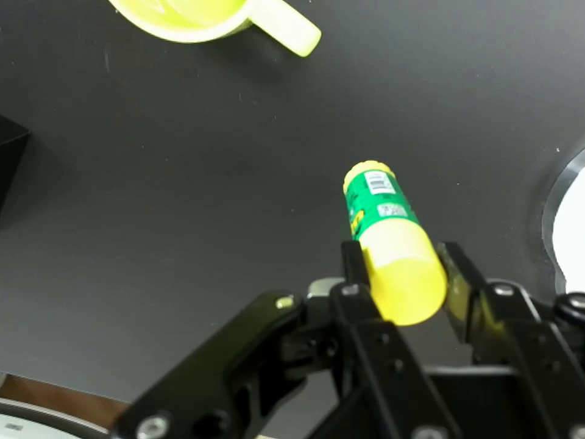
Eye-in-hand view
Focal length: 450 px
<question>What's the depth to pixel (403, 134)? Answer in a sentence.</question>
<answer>I'd estimate 337mm.</answer>
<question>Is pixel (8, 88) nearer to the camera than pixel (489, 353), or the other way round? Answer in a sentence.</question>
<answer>It looks like pixel (489, 353) is nearer.</answer>
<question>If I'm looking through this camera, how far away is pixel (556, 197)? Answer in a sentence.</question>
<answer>It's roughly 343mm from the lens.</answer>
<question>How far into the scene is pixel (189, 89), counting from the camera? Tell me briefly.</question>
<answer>Depth: 326mm.</answer>
